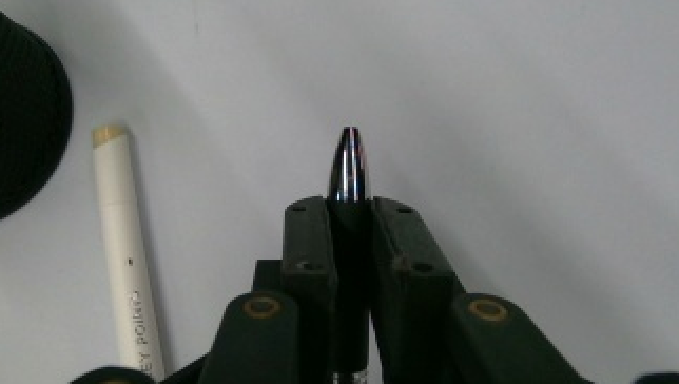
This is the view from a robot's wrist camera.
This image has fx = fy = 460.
Q1. What's the depth to point (572, 205)? Tell me briefly.
A1. The depth is 160 mm.

Q2. What's the depth to point (572, 264)? Tell me briefly.
A2. The depth is 156 mm.

Q3. What's the depth to point (574, 20)? Tell me briefly.
A3. The depth is 172 mm.

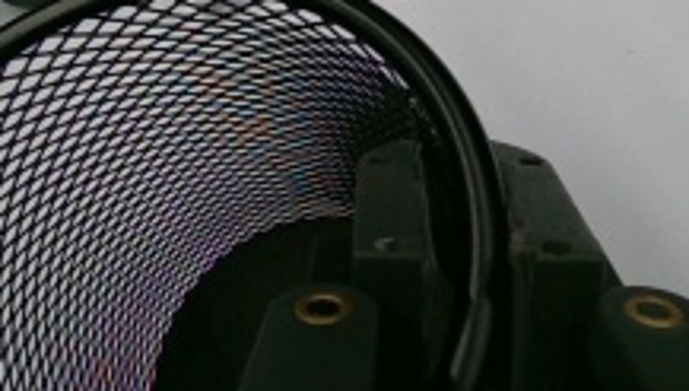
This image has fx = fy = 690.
Q4. What's the depth to point (560, 84)? Tell me briefly.
A4. The depth is 212 mm.

Q5. What's the depth to point (560, 357)? Tell me briefly.
A5. The depth is 76 mm.

Q6. What's the depth to point (369, 367)? Tell me briefly.
A6. The depth is 64 mm.

